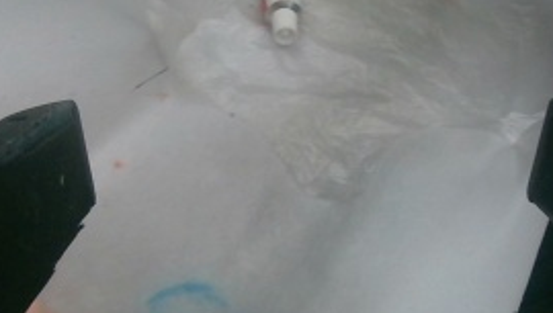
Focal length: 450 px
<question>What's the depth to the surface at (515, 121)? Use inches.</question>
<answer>~10.0 inches</answer>
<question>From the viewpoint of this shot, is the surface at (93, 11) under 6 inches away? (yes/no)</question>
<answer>No</answer>
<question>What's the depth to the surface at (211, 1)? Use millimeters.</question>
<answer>~266 millimeters</answer>
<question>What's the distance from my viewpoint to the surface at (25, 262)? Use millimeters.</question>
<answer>~65 millimeters</answer>
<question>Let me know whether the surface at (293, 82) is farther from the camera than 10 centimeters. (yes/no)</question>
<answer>Yes</answer>
